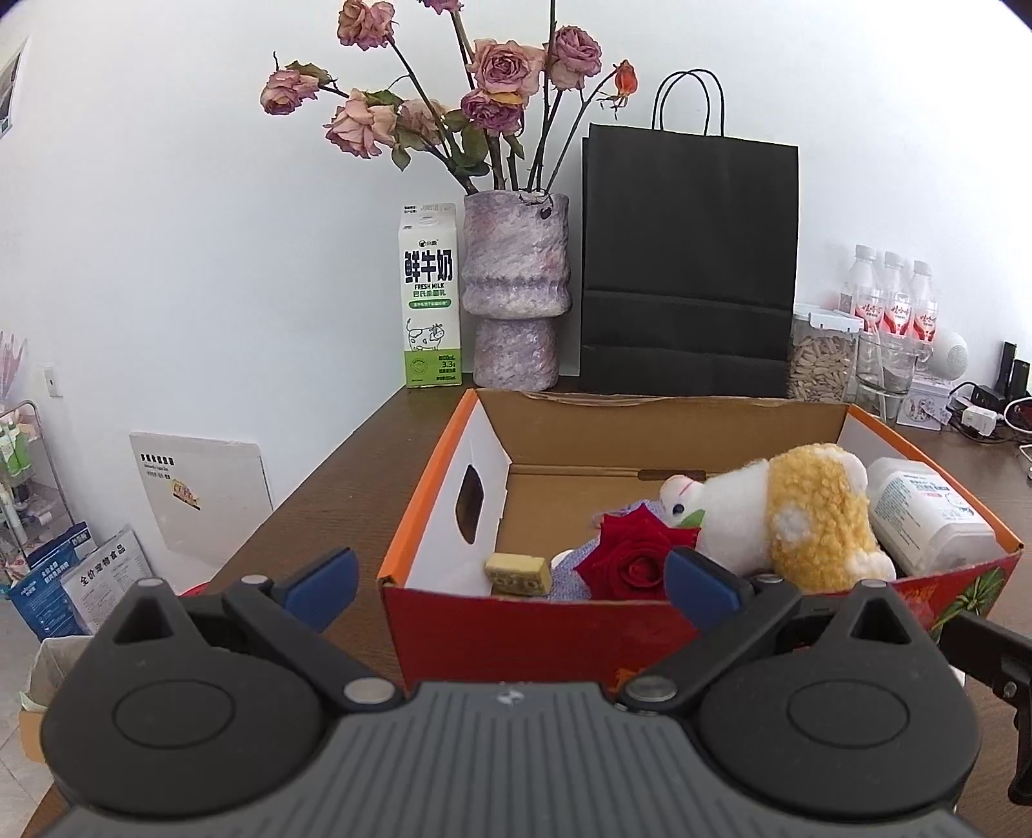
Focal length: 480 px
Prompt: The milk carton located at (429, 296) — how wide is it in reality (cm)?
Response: Around 7.2 cm

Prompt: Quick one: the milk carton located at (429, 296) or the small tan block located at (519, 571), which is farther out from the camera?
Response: The milk carton

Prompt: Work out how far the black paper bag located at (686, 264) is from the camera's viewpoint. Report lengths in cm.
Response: Around 50.2 cm

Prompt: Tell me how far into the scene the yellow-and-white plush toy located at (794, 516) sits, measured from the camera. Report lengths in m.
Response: Around 0.189 m

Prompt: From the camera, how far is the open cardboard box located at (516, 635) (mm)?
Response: Around 164 mm

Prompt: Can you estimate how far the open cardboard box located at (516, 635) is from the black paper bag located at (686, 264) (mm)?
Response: Around 472 mm

